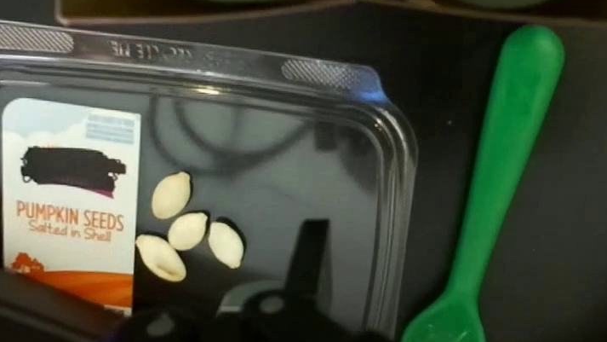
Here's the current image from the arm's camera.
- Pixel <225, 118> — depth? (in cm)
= 23.9
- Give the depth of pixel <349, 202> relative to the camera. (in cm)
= 24.0
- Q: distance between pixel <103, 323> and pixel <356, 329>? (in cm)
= 9.7
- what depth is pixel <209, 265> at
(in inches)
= 10.0
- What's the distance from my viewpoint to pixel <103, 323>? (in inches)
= 9.9
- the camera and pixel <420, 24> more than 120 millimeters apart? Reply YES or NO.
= YES
